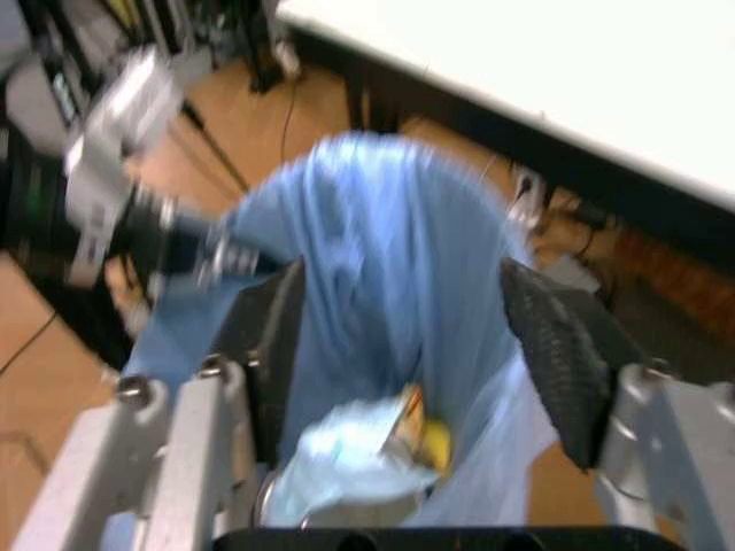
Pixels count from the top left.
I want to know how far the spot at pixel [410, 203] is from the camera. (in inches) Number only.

11.7

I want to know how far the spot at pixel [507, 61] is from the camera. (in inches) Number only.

11.7

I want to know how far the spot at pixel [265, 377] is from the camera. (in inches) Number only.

3.2

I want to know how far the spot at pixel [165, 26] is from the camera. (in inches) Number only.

95.1

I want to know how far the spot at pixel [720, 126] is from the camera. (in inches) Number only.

8.3

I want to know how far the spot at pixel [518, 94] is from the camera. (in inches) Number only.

10.5

